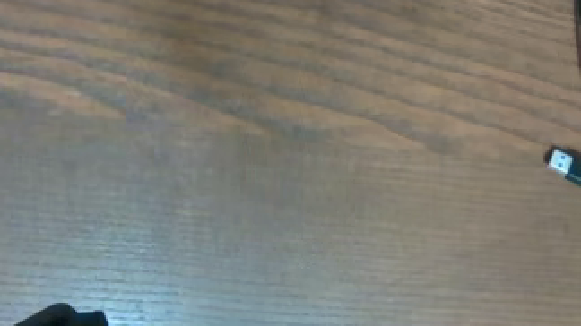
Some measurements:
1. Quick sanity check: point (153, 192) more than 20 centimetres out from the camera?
yep
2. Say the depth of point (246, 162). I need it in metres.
approx. 0.309 metres
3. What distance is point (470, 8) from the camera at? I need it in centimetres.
approx. 32.7 centimetres
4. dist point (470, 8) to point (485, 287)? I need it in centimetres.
approx. 16.3 centimetres
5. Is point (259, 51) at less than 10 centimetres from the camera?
nope
